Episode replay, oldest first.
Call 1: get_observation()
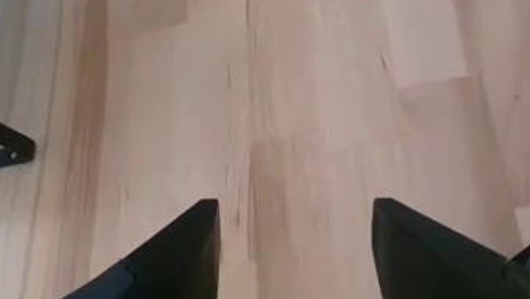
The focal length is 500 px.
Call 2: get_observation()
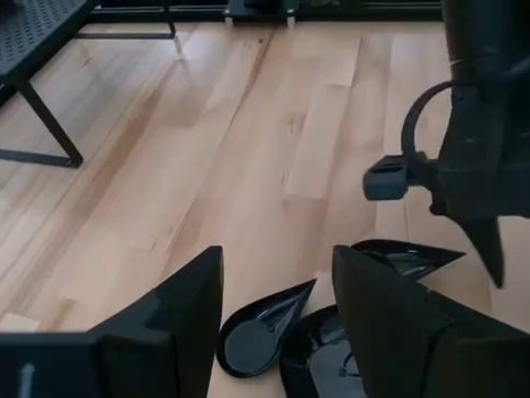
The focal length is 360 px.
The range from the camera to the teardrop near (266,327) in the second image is 11.2 inches.
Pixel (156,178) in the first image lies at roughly 12.9 inches from the camera.
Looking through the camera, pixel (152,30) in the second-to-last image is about 14.7 inches away.
